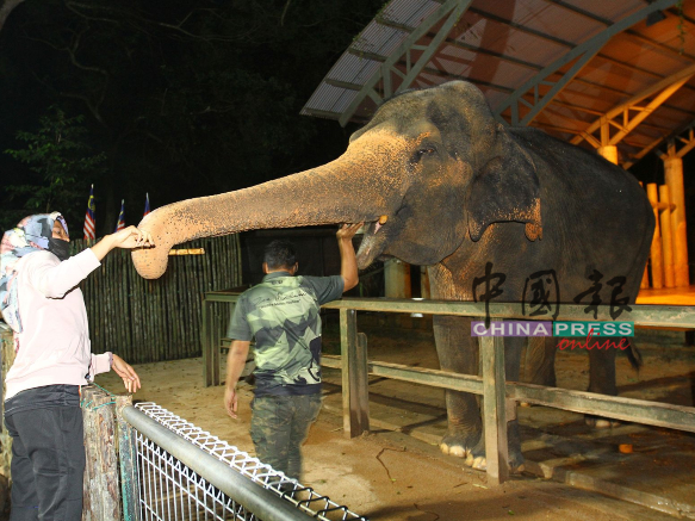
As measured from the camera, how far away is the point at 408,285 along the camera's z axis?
10505 millimetres

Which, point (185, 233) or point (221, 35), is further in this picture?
point (221, 35)

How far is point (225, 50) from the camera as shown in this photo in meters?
16.1

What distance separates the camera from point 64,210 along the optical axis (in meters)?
12.7

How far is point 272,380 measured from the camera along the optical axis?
124 inches

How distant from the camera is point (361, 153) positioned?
348 centimetres

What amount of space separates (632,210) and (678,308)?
3.71 meters

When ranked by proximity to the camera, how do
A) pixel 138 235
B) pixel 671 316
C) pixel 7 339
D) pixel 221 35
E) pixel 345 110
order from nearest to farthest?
pixel 138 235 < pixel 671 316 < pixel 7 339 < pixel 345 110 < pixel 221 35

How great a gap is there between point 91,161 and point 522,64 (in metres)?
8.76

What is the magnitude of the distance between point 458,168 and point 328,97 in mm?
6024

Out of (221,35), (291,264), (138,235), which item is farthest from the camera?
(221,35)

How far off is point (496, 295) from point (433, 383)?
741mm

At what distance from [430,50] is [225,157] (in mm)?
10209

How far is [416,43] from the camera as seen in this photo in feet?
28.8

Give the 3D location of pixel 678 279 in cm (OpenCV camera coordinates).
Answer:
(727, 42, 1326)

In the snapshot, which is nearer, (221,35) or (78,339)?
(78,339)

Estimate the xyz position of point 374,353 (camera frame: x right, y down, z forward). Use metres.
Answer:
(0.42, 1.42, 9.26)

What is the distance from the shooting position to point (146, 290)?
32.4 feet

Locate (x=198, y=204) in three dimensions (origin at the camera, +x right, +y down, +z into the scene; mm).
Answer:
(-608, -229, 2474)

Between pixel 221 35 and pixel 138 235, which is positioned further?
pixel 221 35

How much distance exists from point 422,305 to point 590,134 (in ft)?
30.8

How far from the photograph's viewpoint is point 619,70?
9995 mm

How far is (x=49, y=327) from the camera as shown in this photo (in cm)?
286
